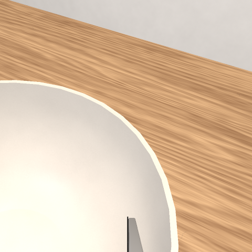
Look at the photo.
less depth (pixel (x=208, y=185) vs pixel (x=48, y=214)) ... Pixel (x=48, y=214).
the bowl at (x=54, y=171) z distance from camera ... 0.207 m.
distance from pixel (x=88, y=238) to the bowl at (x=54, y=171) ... 0.057 m.
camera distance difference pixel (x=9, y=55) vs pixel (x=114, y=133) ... 0.178 m.
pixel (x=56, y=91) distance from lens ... 0.184 m.
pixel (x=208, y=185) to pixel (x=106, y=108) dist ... 0.120 m.
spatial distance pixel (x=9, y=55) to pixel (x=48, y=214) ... 0.243 m.
